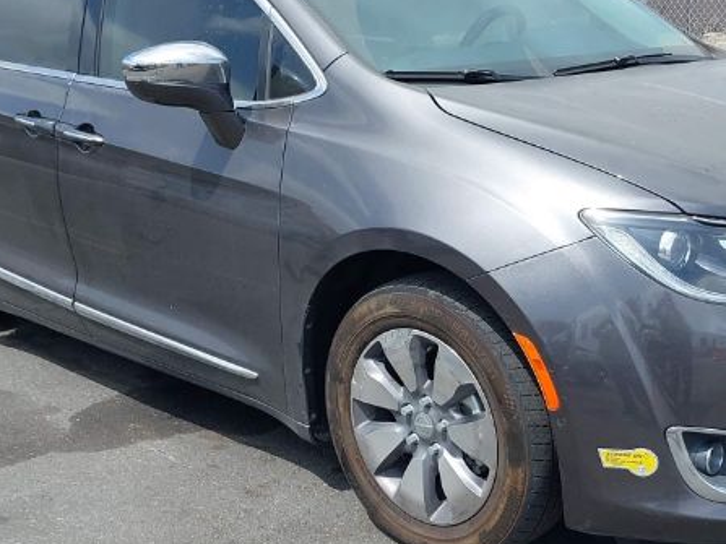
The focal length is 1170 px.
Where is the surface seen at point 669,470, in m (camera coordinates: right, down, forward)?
(0.75, 0.48, 2.79)

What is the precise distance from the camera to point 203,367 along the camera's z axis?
389 centimetres

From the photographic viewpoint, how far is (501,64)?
364 cm

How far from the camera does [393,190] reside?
3.15 metres

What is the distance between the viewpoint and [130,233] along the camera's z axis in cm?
401

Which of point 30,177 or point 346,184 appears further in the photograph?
point 30,177

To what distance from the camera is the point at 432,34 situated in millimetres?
3675

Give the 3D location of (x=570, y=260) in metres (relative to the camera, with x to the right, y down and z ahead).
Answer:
(0.51, -0.03, 2.81)

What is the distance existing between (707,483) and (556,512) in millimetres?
451

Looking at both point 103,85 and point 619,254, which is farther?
point 103,85

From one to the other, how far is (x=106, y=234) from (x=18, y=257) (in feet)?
2.38

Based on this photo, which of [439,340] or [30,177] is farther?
[30,177]

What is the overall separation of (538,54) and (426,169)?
90 cm

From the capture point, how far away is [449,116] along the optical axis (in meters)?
3.18

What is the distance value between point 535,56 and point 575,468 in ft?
4.84

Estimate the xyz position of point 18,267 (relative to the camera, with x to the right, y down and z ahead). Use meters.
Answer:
(-1.36, -0.02, 4.72)

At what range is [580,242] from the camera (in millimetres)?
2812

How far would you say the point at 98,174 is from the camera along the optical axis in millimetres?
4087

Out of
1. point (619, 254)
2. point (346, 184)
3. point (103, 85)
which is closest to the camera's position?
point (619, 254)

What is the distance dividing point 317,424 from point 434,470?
0.50m

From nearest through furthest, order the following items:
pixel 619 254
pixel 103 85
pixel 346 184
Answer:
pixel 619 254 < pixel 346 184 < pixel 103 85

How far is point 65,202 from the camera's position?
4291 millimetres

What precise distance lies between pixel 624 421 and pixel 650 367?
0.15 metres
